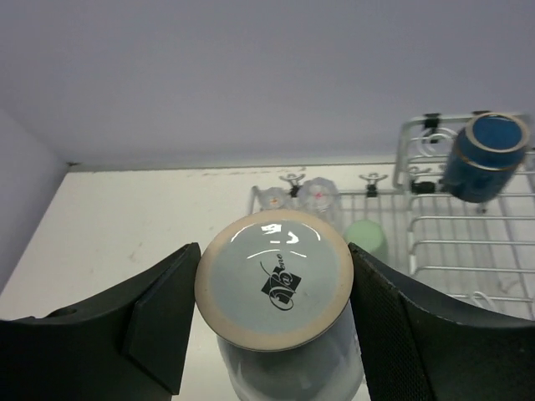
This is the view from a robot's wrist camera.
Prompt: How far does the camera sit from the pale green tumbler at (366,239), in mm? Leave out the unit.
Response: 459

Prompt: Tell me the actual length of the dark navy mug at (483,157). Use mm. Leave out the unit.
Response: 94

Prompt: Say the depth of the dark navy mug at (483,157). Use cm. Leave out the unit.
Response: 30.6

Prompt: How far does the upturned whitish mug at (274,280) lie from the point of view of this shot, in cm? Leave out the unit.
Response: 13.6

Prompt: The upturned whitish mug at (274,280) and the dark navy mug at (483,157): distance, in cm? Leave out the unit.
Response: 27.1

